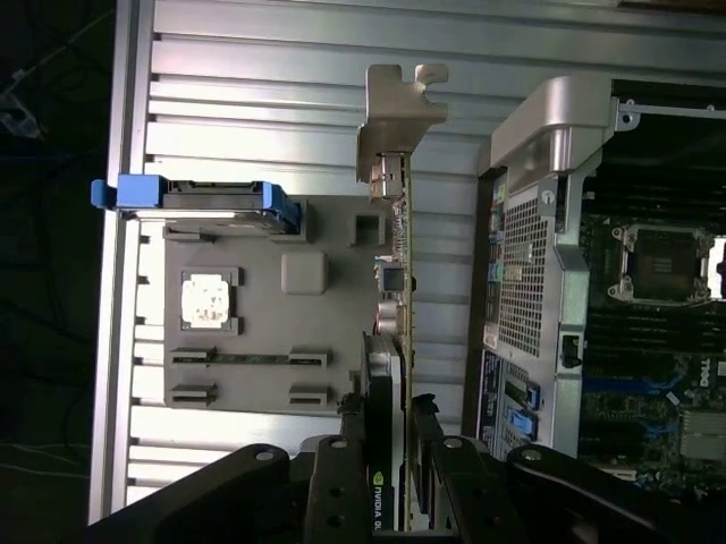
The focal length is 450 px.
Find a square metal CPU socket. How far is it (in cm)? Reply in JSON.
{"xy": [208, 288], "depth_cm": 41.5}
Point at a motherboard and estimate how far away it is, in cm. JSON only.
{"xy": [653, 226], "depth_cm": 41.9}
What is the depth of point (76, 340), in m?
1.273
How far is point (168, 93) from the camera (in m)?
0.438
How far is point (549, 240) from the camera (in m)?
0.290
